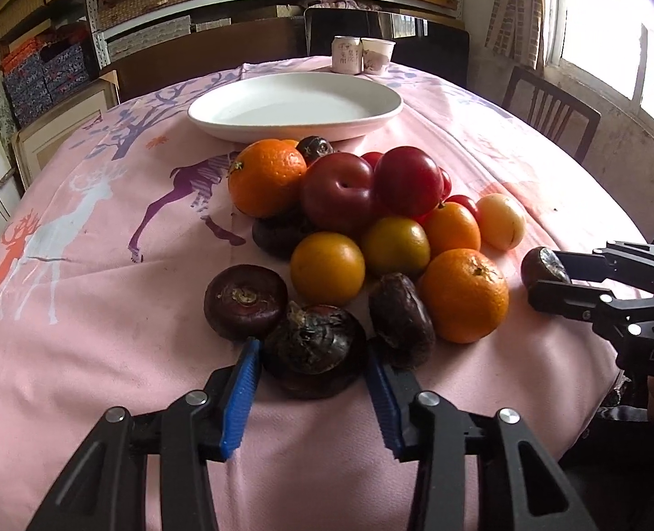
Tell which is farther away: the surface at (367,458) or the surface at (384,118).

the surface at (384,118)

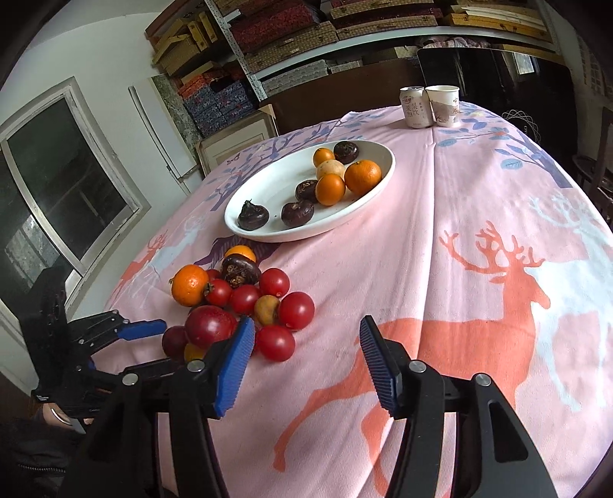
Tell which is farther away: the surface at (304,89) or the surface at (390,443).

the surface at (304,89)

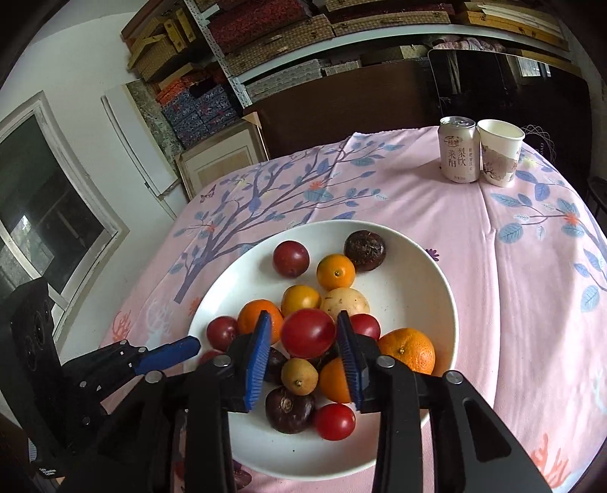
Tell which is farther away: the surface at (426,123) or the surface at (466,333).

the surface at (426,123)

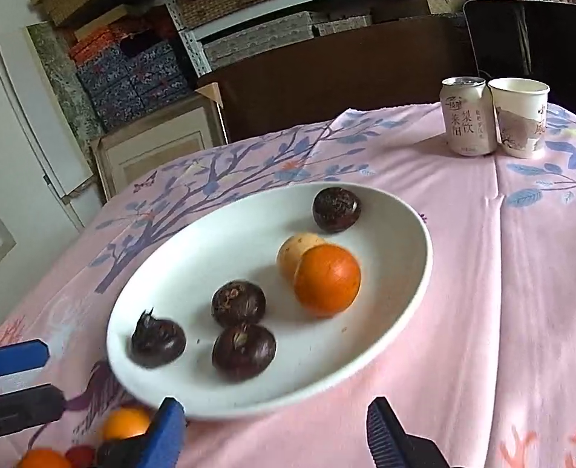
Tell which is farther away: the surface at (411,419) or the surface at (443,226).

the surface at (443,226)

